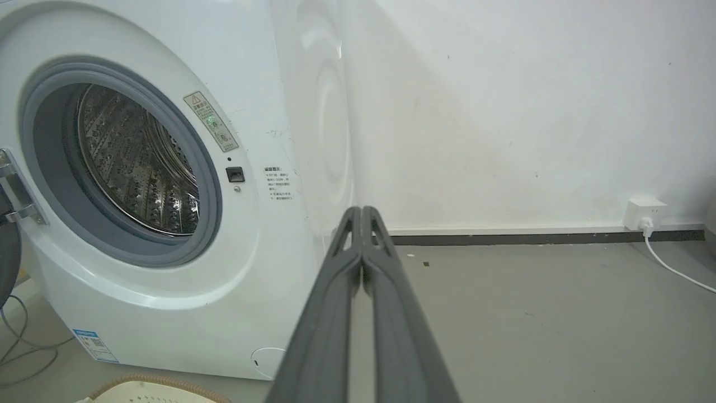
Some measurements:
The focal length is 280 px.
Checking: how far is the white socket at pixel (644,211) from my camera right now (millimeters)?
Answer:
798 mm
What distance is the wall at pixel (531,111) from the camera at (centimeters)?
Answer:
75.6 cm
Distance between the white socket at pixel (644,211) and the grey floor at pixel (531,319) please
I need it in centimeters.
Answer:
52.8 cm
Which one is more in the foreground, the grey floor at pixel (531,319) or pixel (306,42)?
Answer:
Pixel (306,42)
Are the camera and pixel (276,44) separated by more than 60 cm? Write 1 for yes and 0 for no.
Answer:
0
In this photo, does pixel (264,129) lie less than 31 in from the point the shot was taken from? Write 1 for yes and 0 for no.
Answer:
1
